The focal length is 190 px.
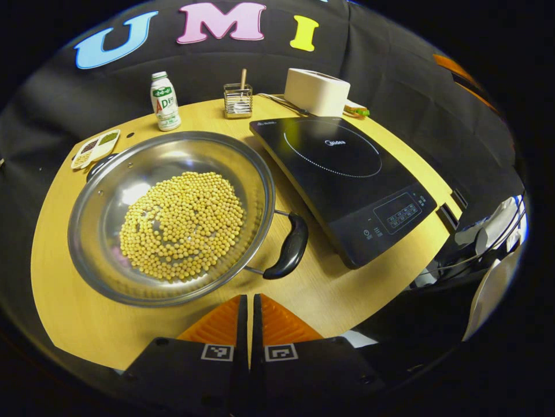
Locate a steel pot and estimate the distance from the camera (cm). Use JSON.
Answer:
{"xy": [109, 191], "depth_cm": 19.8}

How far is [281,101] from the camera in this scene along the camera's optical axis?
0.584m

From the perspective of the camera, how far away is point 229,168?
0.918 ft

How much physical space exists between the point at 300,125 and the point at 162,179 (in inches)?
11.73

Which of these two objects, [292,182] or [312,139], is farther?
[312,139]

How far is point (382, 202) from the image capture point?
251 millimetres

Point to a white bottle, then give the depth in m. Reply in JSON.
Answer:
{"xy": [165, 101], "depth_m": 0.323}

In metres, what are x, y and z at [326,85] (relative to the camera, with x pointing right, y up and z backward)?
(0.153, 0.383, -0.394)

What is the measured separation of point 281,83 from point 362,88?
0.421 m

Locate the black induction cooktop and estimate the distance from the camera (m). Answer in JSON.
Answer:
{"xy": [340, 174], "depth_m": 0.274}

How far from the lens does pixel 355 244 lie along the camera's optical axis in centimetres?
20.5

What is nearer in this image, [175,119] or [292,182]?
[292,182]

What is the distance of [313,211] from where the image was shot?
0.237m

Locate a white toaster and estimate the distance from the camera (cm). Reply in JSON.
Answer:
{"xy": [316, 91], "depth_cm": 42.8}

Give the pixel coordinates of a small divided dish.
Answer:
(95,149)

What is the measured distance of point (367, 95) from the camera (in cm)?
70.8

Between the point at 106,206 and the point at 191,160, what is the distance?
0.558 ft

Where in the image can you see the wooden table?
[69,313]

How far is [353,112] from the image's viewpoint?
0.539m

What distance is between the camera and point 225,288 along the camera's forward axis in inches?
7.65

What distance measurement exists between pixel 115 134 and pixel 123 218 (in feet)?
1.276

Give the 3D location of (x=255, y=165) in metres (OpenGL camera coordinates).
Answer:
(-0.028, 0.064, -0.237)

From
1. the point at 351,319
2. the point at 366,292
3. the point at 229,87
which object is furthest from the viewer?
the point at 229,87
